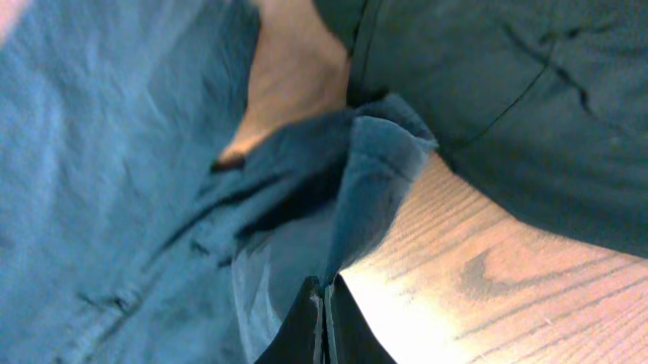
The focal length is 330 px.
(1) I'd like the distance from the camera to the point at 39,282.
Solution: 30.9 cm or so.
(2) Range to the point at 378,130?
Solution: Roughly 29.9 cm.
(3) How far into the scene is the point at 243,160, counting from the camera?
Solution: Roughly 31.1 cm from the viewpoint.
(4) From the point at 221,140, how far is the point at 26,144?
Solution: roughly 20.0 cm
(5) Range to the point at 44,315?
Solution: Looks like 30.5 cm.
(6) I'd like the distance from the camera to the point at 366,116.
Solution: 30.0 cm.
